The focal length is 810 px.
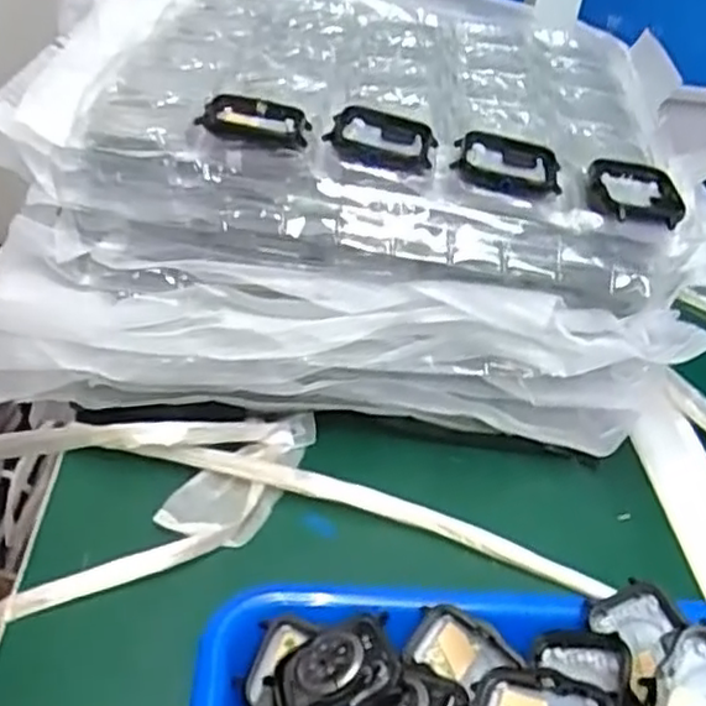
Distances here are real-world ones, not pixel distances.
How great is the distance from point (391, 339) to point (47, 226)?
169 millimetres

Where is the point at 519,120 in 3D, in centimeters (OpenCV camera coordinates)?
(8.6, -11.9, 41.3)

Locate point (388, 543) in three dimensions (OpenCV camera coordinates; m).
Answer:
(0.017, 0.089, 0.385)

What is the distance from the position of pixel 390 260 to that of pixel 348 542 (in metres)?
0.133

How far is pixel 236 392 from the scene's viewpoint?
40.6 centimetres

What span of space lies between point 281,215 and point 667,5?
90.3cm

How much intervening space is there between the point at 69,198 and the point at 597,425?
0.912ft

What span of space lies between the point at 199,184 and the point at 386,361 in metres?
0.121

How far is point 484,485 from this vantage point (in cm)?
43.0

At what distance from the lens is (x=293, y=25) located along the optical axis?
49.2 centimetres

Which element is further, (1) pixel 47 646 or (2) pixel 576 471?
(2) pixel 576 471

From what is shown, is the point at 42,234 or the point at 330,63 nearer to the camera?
the point at 42,234

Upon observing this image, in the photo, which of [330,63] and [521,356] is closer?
[521,356]

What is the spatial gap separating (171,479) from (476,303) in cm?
16.6

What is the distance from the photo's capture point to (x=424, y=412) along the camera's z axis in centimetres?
41.7

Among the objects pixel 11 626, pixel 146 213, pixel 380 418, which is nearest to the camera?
pixel 11 626

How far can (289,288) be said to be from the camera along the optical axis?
0.381 metres

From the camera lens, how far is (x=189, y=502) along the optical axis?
38.3 centimetres

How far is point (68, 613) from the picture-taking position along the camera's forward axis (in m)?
0.336

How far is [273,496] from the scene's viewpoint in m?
0.390

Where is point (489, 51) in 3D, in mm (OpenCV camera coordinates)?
(83, -184, 490)

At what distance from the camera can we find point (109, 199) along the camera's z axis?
1.193 feet

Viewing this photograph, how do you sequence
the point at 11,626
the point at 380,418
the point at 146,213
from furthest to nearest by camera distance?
the point at 380,418 → the point at 146,213 → the point at 11,626
